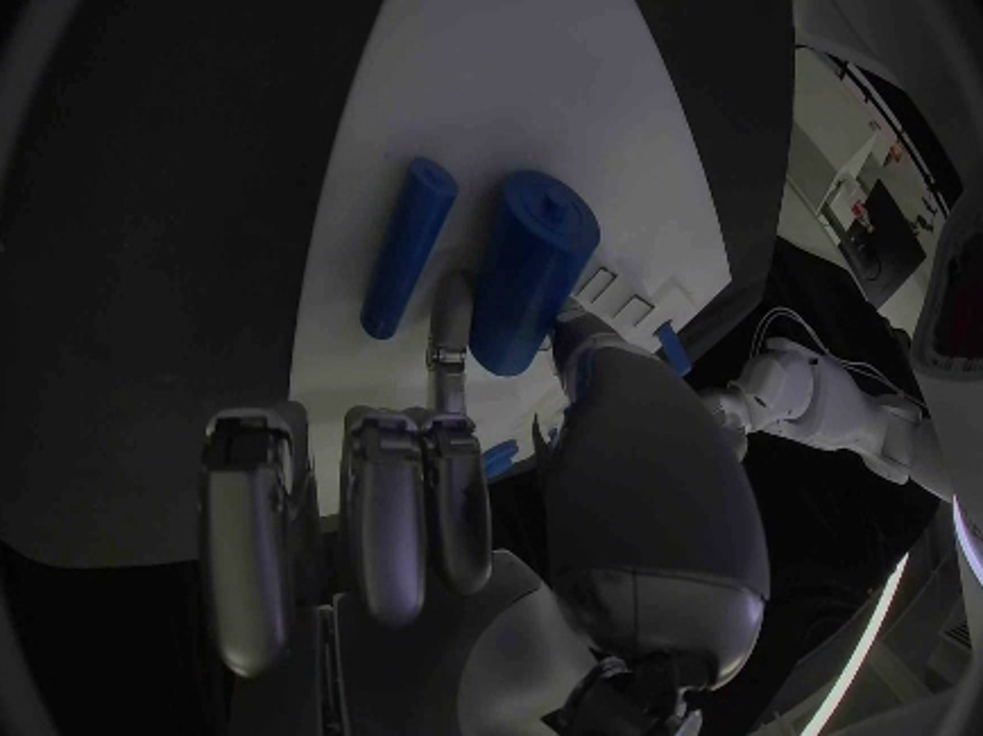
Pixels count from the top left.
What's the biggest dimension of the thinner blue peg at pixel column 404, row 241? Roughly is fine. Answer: 5cm
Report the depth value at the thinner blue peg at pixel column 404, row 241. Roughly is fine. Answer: 8cm
